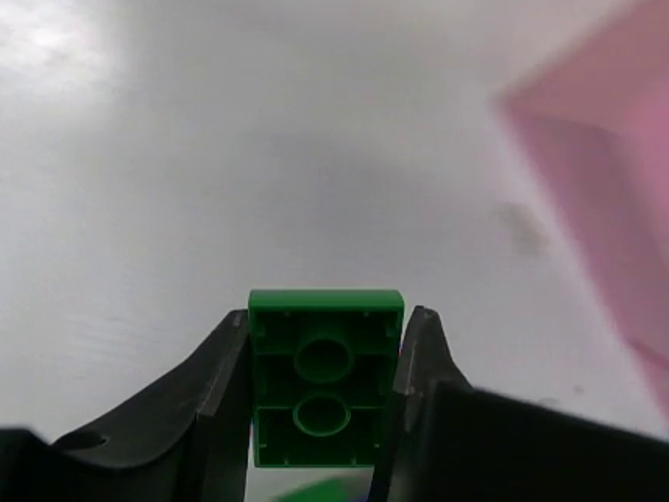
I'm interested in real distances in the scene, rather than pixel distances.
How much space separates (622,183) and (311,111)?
0.112 meters

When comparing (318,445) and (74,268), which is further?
(74,268)

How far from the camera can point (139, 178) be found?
224mm

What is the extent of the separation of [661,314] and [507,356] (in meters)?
0.072

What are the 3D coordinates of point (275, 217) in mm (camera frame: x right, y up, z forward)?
(-24, 13, 243)

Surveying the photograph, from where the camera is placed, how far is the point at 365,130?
24.1cm

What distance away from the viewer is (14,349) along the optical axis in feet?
0.759

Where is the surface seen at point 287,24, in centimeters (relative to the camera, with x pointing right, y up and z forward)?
(-1.7, 8.2, 22.1)

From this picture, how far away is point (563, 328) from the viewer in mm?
300

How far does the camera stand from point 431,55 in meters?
0.239

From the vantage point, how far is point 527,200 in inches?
10.68

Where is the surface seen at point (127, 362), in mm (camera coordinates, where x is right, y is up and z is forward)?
(-85, -45, 246)

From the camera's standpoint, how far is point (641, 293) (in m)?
0.253

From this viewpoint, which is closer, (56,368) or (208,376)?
(208,376)

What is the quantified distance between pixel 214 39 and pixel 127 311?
0.108 metres

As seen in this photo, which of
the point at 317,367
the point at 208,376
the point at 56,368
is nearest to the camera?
the point at 208,376

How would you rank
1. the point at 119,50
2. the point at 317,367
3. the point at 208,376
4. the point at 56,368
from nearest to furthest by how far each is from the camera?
the point at 208,376
the point at 317,367
the point at 119,50
the point at 56,368

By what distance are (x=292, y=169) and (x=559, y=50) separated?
0.391ft

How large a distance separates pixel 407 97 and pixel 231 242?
0.293 feet

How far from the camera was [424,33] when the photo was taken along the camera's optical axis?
23.5cm

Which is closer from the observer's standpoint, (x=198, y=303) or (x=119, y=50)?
(x=119, y=50)

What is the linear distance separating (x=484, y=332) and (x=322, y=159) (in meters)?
0.115

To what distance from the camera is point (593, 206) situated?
239 mm
